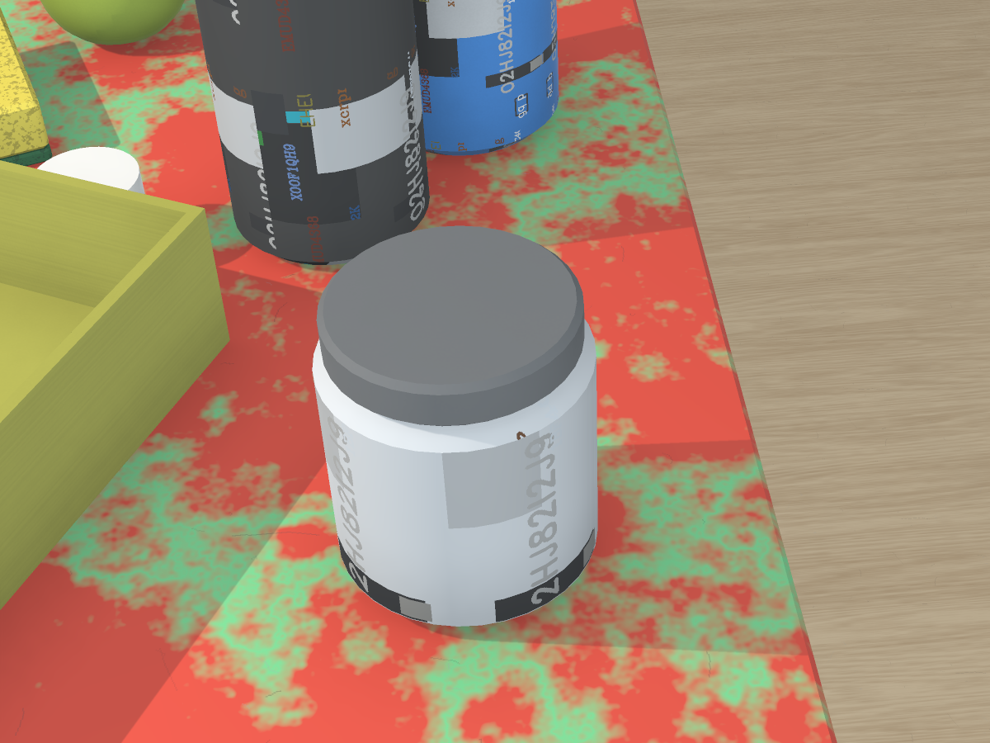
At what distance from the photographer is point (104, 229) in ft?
1.989

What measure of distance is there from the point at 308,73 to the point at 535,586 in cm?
20.5

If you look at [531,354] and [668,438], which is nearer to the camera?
[531,354]

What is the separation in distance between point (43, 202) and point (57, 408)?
111 mm

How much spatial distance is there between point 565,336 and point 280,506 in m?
0.140

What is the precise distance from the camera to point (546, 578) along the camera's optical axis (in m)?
0.504

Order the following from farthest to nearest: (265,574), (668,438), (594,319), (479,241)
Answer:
(594,319) > (668,438) > (265,574) > (479,241)

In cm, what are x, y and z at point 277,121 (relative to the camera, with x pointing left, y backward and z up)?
(7.8, -60.7, 8.9)

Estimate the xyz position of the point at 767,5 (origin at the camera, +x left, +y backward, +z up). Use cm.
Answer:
(-35.3, -219.5, 47.4)

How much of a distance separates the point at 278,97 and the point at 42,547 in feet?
0.582

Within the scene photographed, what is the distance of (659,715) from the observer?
1.593 ft

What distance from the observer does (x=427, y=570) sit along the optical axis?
1.613ft

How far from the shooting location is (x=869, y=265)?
1.772m

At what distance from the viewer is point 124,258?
612 millimetres

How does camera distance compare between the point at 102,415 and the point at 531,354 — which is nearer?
the point at 531,354

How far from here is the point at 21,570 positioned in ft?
1.750

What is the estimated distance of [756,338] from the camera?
1692 mm
